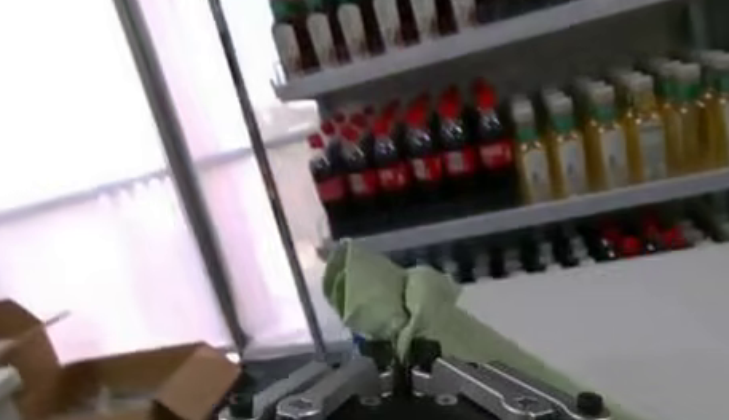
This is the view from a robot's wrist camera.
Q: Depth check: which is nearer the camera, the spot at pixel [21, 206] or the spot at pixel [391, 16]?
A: the spot at pixel [391, 16]
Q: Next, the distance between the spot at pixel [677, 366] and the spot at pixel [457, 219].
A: roughly 27.2 inches
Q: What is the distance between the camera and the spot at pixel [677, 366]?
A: roughly 16.0 inches
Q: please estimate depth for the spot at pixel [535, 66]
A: roughly 51.3 inches
